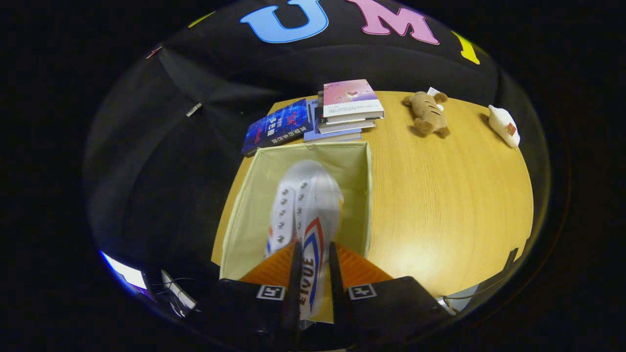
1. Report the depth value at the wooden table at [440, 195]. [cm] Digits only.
30
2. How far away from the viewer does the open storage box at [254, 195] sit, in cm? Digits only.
27
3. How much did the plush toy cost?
The photo doesn't show any price, so I can't tell what it cost.
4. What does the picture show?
A gripper reaches over an open fabric box with a white shoe-like item in it, on a wooden table with books, a brown plush toy and a white object.
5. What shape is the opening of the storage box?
Roughly rectangular
